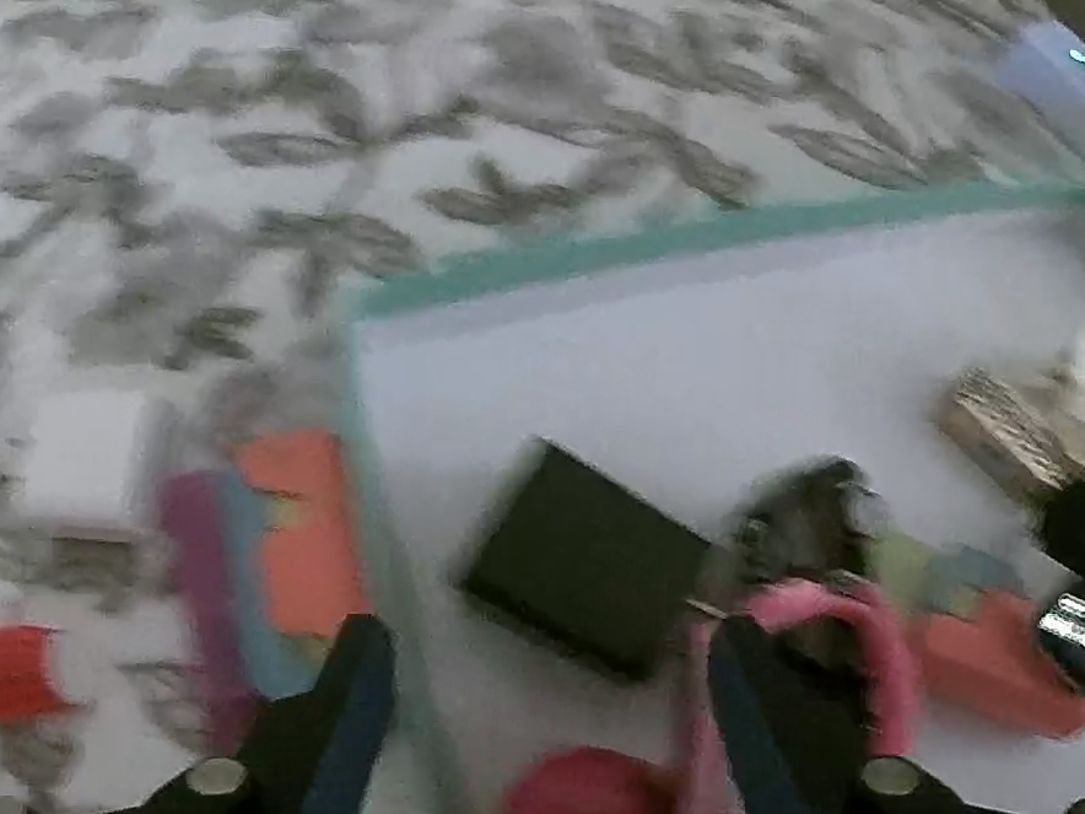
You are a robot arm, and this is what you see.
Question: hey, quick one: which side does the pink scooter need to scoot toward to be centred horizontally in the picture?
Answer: left

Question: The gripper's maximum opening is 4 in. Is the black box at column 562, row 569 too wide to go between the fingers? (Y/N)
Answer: N

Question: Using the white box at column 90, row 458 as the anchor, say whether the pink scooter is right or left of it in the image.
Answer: right

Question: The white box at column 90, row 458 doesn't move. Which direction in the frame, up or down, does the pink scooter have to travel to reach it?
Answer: up

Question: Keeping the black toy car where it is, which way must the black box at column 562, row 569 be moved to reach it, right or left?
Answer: right

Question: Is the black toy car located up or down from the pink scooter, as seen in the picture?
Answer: up

